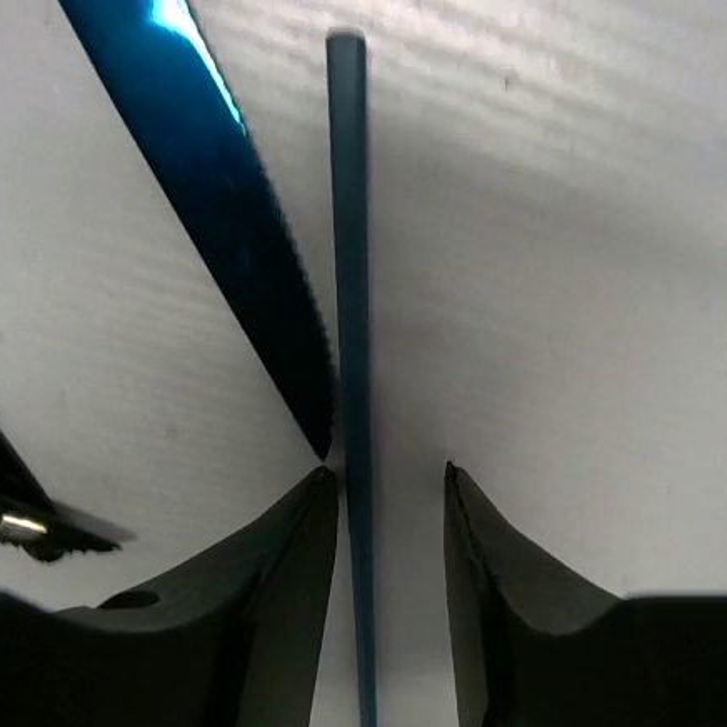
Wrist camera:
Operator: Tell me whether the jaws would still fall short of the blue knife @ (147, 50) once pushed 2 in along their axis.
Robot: No
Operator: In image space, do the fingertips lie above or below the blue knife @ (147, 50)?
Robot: The fingertips appear below the blue knife @ (147, 50) in the 2D image.
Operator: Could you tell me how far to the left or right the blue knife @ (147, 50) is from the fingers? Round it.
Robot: Something like 0.04 m left.
